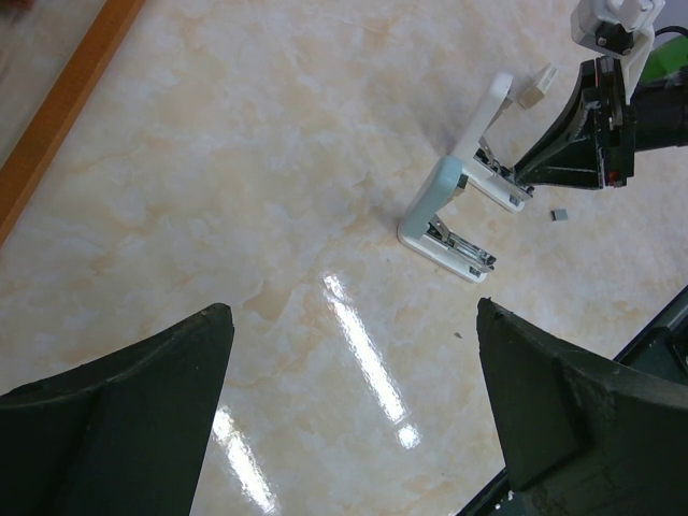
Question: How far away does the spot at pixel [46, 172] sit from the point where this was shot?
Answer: 294mm

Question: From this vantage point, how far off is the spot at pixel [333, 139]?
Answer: 398mm

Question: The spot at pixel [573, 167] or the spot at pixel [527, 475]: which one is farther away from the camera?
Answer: the spot at pixel [573, 167]

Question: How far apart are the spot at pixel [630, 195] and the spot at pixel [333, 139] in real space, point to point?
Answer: 445mm

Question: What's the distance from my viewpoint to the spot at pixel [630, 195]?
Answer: 579mm

